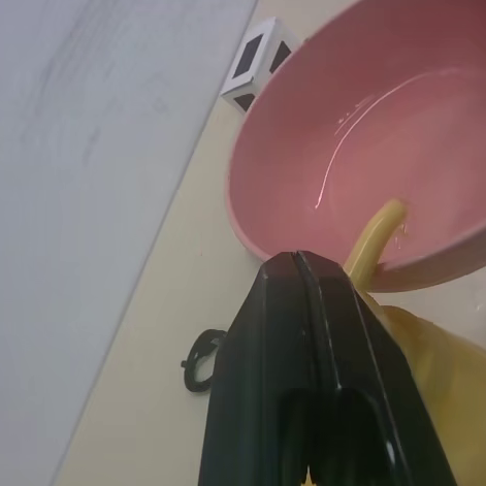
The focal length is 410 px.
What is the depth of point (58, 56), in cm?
53.7
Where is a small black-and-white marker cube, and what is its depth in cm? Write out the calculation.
Location: (260, 59)
Edge pixels: (224, 98), (282, 26)
Span in the image = √((282 - 224)² + (98 - 26)²) = 92 px
Physical span ≈ 11.8 cm
Distance from the camera = focal length × physical span / span in the image = 410 × 11.8 / 92 = 52.6 cm
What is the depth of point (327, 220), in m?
0.190
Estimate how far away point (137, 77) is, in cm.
61.3
